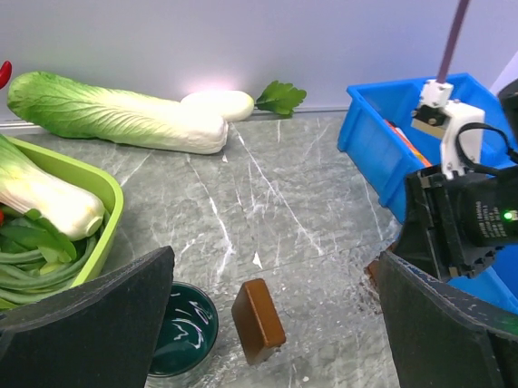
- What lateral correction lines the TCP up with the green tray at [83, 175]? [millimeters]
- left: 244mm
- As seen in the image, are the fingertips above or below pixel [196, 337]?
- above
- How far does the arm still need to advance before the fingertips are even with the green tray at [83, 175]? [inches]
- 9in
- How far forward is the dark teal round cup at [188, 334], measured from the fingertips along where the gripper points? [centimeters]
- 7cm
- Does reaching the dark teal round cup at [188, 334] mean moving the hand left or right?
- left
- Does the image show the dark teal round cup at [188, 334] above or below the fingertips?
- below
